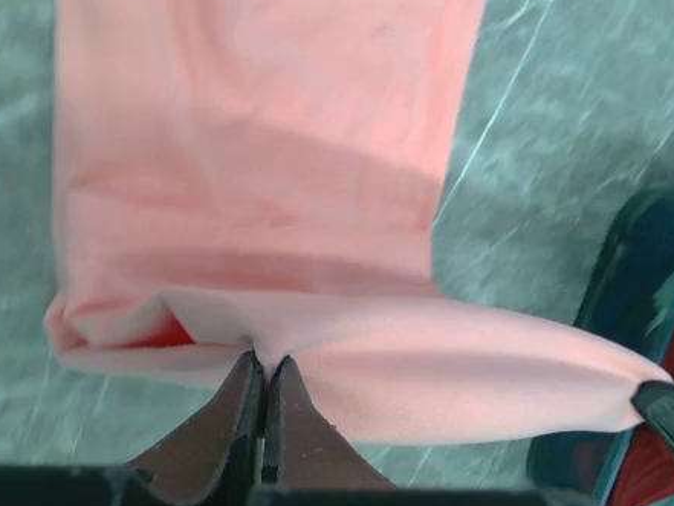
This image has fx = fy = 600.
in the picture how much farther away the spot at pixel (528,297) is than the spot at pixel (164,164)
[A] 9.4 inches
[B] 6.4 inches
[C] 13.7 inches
A
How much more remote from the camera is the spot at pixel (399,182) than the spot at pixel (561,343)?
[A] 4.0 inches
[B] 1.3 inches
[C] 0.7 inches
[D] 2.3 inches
A
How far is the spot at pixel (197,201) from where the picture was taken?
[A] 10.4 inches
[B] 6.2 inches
A
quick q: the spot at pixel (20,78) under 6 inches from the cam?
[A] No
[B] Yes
A
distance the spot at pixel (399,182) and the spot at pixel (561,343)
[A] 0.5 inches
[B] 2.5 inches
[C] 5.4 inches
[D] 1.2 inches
C
